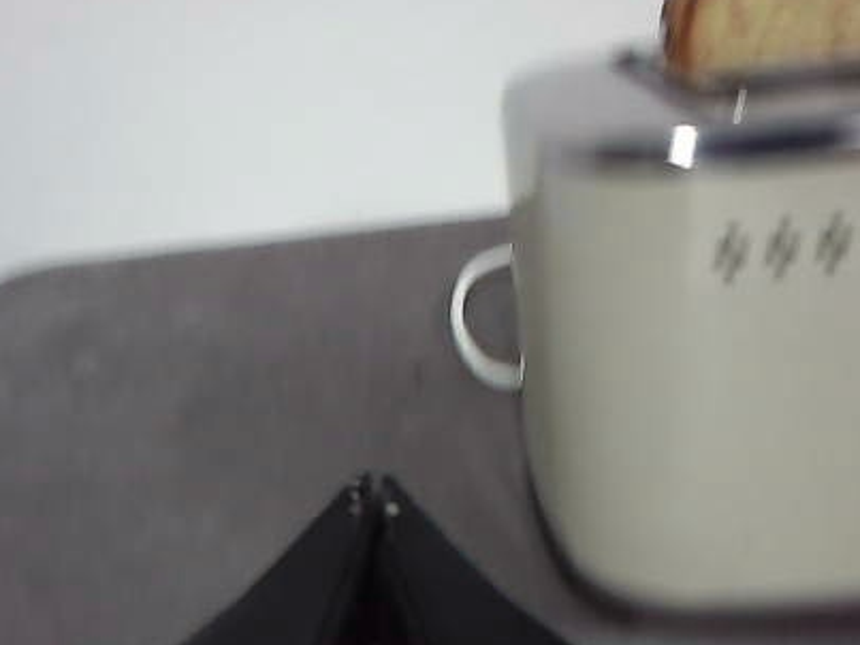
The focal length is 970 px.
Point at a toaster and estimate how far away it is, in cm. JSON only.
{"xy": [784, 379], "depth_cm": 28.7}
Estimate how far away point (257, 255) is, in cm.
77.5
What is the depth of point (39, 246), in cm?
80.4
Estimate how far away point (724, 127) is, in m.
0.27
